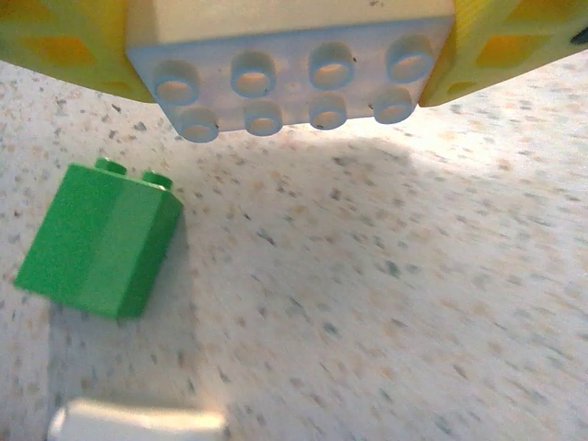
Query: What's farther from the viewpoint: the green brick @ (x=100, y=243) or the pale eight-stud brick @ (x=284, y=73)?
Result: green brick
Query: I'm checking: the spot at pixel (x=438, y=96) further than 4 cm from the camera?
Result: Yes
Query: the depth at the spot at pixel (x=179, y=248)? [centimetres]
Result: 11.4
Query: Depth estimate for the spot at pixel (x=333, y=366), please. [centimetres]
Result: 10.4
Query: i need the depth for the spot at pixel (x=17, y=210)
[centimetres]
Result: 11.8
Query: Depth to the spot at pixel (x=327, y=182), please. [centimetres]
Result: 11.8
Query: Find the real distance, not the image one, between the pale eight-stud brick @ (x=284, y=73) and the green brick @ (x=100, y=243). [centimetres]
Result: 6.8
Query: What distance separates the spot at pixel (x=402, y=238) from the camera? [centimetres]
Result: 11.3
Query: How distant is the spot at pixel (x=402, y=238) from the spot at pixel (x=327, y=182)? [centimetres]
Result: 3.0
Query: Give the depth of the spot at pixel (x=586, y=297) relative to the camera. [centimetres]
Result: 10.7
